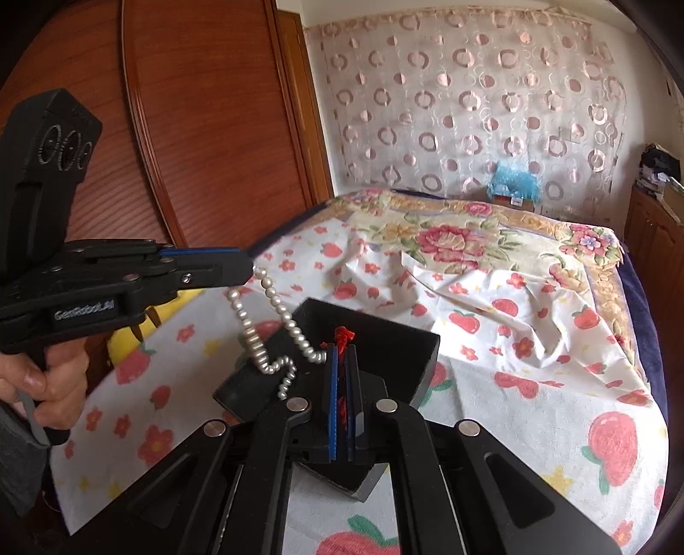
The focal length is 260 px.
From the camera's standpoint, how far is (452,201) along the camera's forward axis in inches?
45.57

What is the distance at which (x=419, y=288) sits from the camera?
63.3cm

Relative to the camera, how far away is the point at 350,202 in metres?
1.241

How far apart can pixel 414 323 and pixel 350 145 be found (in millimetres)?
1901

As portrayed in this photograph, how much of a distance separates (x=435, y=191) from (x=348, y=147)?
31.35 inches

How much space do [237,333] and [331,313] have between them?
146 millimetres

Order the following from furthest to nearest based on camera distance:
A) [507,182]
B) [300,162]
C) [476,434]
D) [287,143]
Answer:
1. [507,182]
2. [300,162]
3. [287,143]
4. [476,434]

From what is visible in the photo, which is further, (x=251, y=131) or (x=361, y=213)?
(x=361, y=213)

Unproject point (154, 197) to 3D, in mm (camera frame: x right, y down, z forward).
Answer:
(-618, -301, 678)

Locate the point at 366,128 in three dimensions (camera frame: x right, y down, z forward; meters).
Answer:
(0.201, -1.246, 1.780)

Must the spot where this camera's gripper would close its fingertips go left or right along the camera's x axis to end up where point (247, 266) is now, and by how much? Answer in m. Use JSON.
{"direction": "left", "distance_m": 0.053}

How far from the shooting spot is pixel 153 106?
0.526 meters

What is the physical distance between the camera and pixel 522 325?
507mm

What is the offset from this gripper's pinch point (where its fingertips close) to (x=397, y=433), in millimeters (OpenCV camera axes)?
(15, 5, -64)

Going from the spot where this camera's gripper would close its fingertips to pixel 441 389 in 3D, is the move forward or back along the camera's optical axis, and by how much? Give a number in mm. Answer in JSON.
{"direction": "forward", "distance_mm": 76}

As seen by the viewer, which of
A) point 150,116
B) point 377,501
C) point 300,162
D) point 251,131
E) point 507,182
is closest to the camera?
point 377,501

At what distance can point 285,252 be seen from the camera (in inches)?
34.73

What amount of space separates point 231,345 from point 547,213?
6.466ft

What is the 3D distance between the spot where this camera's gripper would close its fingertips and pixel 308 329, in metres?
0.121

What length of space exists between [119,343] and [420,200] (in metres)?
1.320

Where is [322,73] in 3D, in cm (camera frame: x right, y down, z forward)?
(-15.2, -174.3, 161.2)

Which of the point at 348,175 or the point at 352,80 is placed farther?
the point at 348,175

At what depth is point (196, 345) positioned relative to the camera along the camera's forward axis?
11.86 inches

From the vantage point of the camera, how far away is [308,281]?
2.604 feet

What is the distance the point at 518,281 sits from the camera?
66.7 centimetres

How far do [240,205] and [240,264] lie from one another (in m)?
0.949
